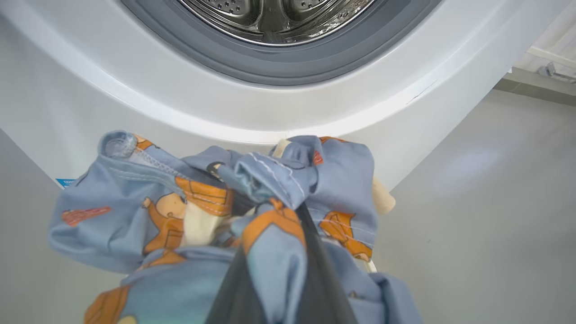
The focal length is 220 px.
Query: The spot at x=38, y=246 — depth?
Result: 34.7cm
Query: The spot at x=151, y=16 — depth?
Result: 18.0cm
Query: The spot at x=521, y=16 — depth?
Result: 20.3cm
Query: The spot at x=387, y=49 — depth?
Result: 23.6cm
Query: The spot at x=493, y=141 — depth?
Result: 77.3cm
